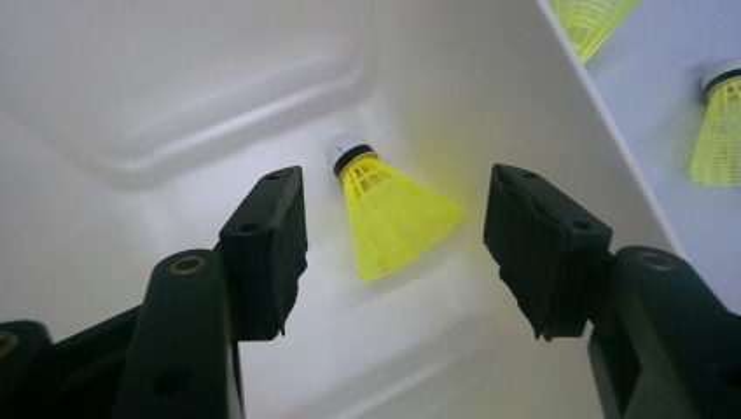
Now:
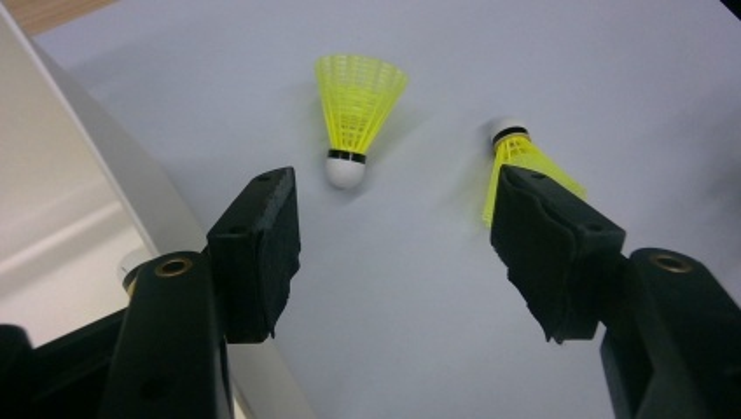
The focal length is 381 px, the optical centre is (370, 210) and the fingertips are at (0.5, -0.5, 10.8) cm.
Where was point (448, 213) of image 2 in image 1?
[643, 155]
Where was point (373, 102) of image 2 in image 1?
[609, 14]
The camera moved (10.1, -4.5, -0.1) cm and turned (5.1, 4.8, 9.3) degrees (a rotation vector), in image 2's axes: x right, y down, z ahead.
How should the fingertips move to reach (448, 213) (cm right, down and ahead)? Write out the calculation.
In image 1: (643, 155)
Lens distortion: small
Corrected for the turn = (643, 155) rotated by (-5.1, -4.8, -9.3) degrees = (586, 153)
Disparity in x = 586 − 448 = 138 px
Pixels from centre = 586 − 370 = 216 px
Depth = (focal length × move right − pixels from centre × move ahead) / disparity = (381 × 10.1 − 216 × (-0.1)) / 138 = (3848.1 − (-21.6)) / 138 = 3869.7 / 138 = 28.0 cm
Right of the camera = (x − centre x) × depth / focal length = (448 − 370) × 28.0 / 381 = 5.7 cm
Down from the camera = (y − centre y) × depth / focal length = (213 − 210) × 28.0 / 381 = 0.2 cm
From the fingertips = (right, down, depth) − fingertips = (5.7, 0.2, 28.0) − (0.5, -0.5, 10.8) = (5.2, 0.7, 17.2) cm
Between the fingers? no
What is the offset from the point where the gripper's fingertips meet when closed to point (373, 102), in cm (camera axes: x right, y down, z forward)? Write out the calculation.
In image 1: (609, 14)
Lens distortion: small
Corrected for the turn = (609, 14) rotated by (-5.1, -4.8, -9.3) degrees = (529, 32)
Disparity in x = 529 − 373 = 156 px
Pixels from centre = 529 − 370 = 159 px
Depth = (focal length × move right − pixels from centre × move ahead) / disparity = (381 × 10.1 − 159 × (-0.1)) / 156 = (3848.1 − (-15.9)) / 156 = 3864 / 156 = 24.8 cm
Right of the camera = (x − centre x) × depth / focal length = (373 − 370) × 24.8 / 381 = 0.2 cm
Down from the camera = (y − centre y) × depth / focal length = (102 − 210) × 24.8 / 381 = -7.0 cm
From the fingertips = (right, down, depth) − fingertips = (0.2, -7.0, 24.8) − (0.5, -0.5, 10.8) = (-0.3, -6.5, 14.0) cm
Between the fingers? no
